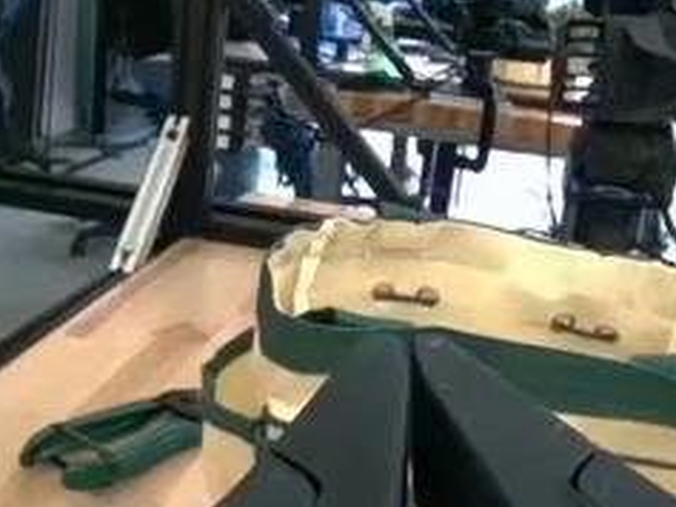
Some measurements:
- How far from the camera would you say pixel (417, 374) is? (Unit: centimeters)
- I'd estimate 9.5 cm.
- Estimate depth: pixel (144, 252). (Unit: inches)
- Approximately 29.2 in.
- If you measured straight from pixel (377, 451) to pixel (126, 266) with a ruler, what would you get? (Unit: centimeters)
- My estimate is 67.0 cm.
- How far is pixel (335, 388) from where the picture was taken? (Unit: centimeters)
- Approximately 8.9 cm.
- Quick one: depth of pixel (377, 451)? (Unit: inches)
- Estimated at 3.0 in.
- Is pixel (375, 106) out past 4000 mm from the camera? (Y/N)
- N
